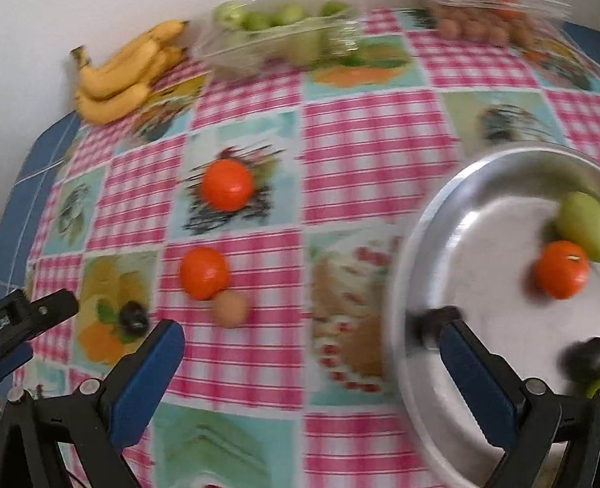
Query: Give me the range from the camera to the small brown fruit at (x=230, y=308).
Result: I'd say 182 mm.
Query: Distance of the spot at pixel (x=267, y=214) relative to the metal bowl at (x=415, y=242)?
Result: Roughly 113 mm.
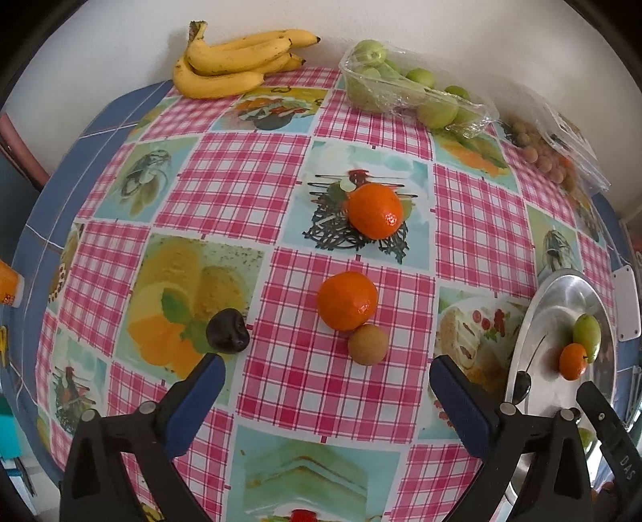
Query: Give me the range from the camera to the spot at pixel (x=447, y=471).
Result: I'd say 127 mm.
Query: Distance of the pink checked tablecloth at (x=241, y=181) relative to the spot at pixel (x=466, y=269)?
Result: Roughly 205 mm.
